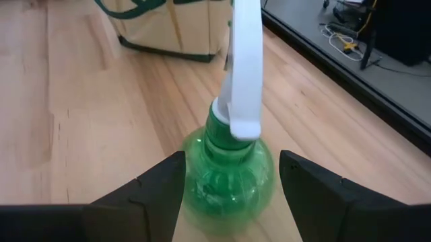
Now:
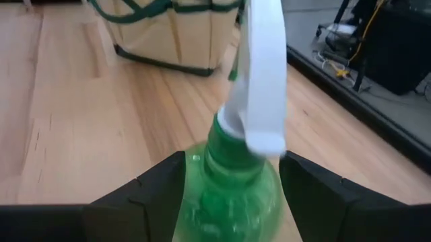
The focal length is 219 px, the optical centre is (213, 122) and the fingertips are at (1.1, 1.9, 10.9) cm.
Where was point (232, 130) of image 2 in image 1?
[224, 118]
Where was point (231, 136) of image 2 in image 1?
[224, 123]
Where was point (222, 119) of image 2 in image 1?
[216, 109]
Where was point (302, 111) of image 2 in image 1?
[299, 91]
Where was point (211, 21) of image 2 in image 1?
[208, 9]
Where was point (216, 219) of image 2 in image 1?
[218, 191]
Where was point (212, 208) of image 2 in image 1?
[213, 182]
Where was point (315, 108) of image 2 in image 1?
[313, 88]
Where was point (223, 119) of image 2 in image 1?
[216, 109]
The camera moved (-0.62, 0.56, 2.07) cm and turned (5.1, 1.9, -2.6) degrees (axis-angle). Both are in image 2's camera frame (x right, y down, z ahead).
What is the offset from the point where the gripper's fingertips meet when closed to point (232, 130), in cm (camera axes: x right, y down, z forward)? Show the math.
Same point in image 1: (224, 118)
Lens distortion: small, but the point shifts too little to triangulate reliably
Depth ≈ 9.7 cm
Right of the camera = (x − centre x) × depth / focal length = (232 − 213) × 9.7 / 219 = 0.8 cm
Down from the camera = (y − centre y) × depth / focal length = (130 − 122) × 9.7 / 219 = 0.4 cm
From the fingertips = (right, down, depth) − fingertips = (0.8, 0.4, 9.7) − (1.1, 1.9, 10.9) = (-0.3, -1.5, -1.2) cm
Between the fingers? no
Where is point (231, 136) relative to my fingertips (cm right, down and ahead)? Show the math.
Same point in image 1: (224, 123)
Lens distortion: small
Corrected for the turn = (224, 123) rotated by (-5.1, -1.9, 2.6) degrees = (216, 143)
Disparity in x = 216 − 231 = -15 px
Pixels from centre = 216 − 213 = 3 px
Depth = (focal length × move right − pixels from centre × move ahead) / disparity = (219 × (-0.62) − 3 × 2.07) / (-15) = (-135.78 − 6.21) / (-15) = -141.99 / (-15) = 9.5 cm
Right of the camera = (x − centre x) × depth / focal length = (231 − 213) × 9.5 / 219 = 0.8 cm
Down from the camera = (y − centre y) × depth / focal length = (136 − 122) × 9.5 / 219 = 0.6 cm
From the fingertips = (right, down, depth) − fingertips = (0.8, 0.6, 9.5) − (1.1, 1.9, 10.9) = (-0.3, -1.3, -1.4) cm
Between the fingers? maybe
